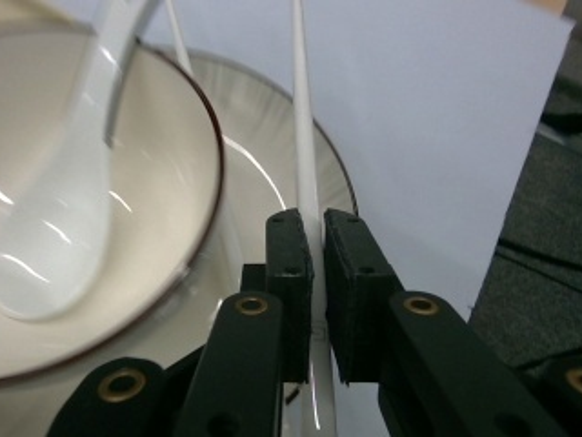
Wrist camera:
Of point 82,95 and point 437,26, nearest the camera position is point 82,95.
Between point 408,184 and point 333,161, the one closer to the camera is point 333,161.
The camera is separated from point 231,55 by 0.230 m.
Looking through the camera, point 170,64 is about 0.125 m away.
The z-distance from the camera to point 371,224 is 0.188 m.
